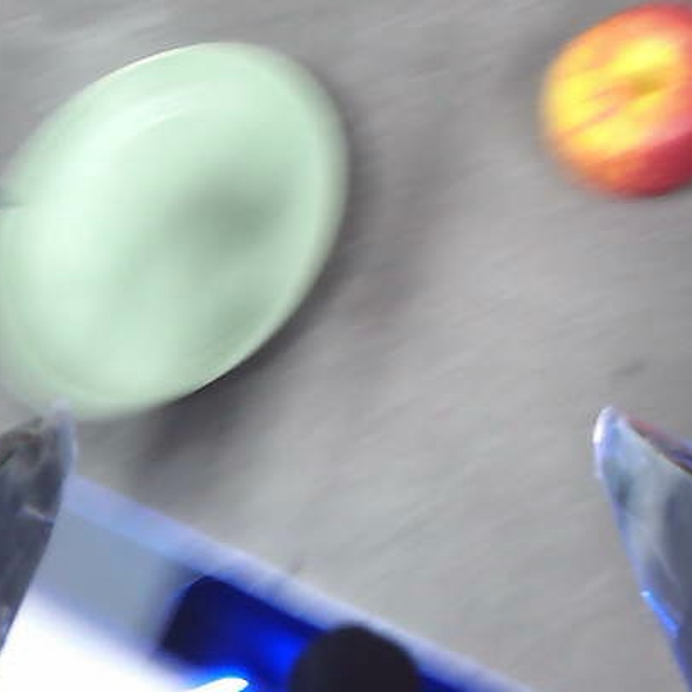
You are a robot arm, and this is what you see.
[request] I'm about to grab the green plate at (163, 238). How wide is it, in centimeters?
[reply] 23.6 centimeters
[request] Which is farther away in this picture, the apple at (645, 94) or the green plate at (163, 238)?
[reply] the green plate
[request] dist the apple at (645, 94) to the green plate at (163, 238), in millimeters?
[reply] 250 millimeters
